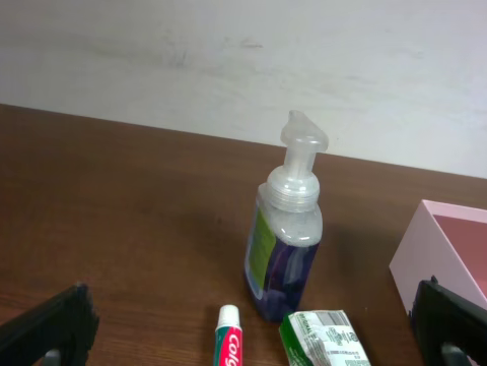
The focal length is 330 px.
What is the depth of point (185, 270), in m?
0.328
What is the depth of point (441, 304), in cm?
8.1
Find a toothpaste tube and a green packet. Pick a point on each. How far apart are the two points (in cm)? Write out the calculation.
Toothpaste tube: pixel (227, 330), depth ≈ 25.0 cm
Green packet: pixel (322, 344), depth ≈ 23.7 cm
Difference across the image ≈ 6.9 cm
Depth difference = 25.0 - 23.7 = 1.3 cm
Straight-line distance = √(difference across the image² + depth difference²) = √(6.9² + 1.3²) = 7.0 cm
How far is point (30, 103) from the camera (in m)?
0.616
